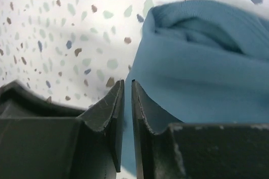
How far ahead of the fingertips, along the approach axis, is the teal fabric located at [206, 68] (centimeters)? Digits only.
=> 1.5
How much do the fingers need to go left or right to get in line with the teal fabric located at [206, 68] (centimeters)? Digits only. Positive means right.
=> 6.3
